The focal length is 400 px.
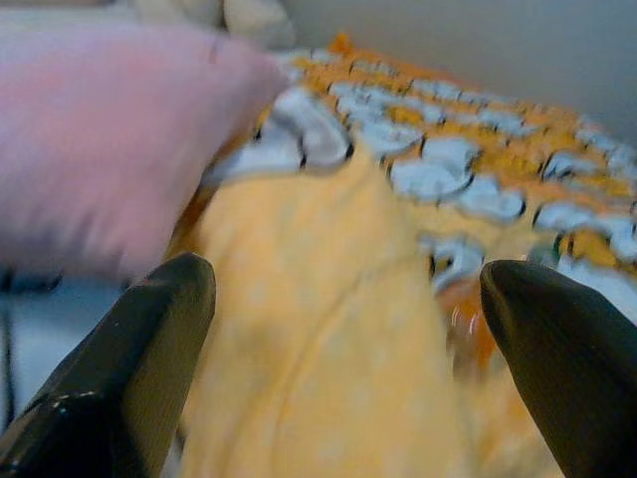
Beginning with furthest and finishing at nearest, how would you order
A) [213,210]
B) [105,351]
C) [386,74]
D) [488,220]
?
[386,74] → [488,220] → [213,210] → [105,351]

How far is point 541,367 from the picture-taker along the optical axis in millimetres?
78

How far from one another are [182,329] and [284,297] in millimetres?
133

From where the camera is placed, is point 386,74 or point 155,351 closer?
point 155,351

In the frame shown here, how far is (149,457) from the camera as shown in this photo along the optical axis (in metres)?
0.066

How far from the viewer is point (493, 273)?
101 millimetres

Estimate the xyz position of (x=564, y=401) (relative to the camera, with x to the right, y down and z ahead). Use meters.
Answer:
(0.044, 0.029, 0.072)

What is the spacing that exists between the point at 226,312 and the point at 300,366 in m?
0.050

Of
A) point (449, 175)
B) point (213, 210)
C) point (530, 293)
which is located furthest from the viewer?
point (449, 175)

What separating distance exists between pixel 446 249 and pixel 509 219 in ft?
0.369

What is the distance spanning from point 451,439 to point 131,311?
15.5cm

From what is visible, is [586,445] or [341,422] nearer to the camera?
[586,445]

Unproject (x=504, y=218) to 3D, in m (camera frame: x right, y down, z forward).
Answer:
(0.188, -0.019, 0.410)

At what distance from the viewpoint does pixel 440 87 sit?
926 millimetres

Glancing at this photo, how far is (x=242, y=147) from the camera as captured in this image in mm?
336

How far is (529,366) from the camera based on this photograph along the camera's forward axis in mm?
84

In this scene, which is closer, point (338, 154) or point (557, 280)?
point (557, 280)

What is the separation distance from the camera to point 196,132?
0.959 ft

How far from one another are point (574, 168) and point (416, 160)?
25.7cm

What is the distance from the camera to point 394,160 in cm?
50.8

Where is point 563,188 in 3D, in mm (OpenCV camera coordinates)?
(307, -61, 506)

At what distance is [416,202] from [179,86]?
24.8cm

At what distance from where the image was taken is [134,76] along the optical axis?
0.888ft
